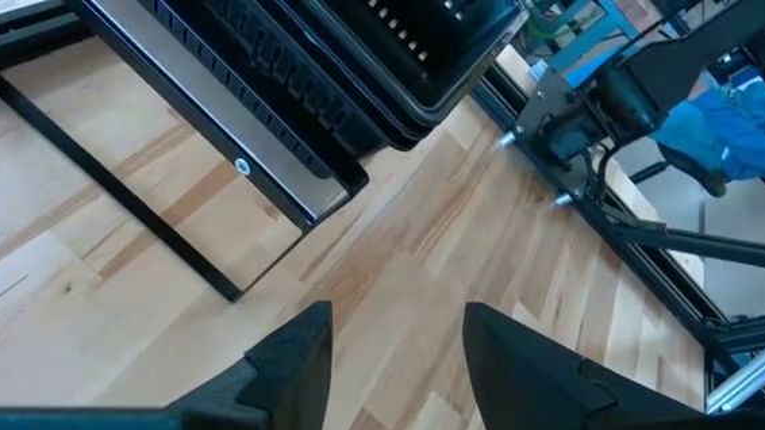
Query: Say how far the tool tip is from the black baskets at (404, 56). I need it in mm.
Result: 151
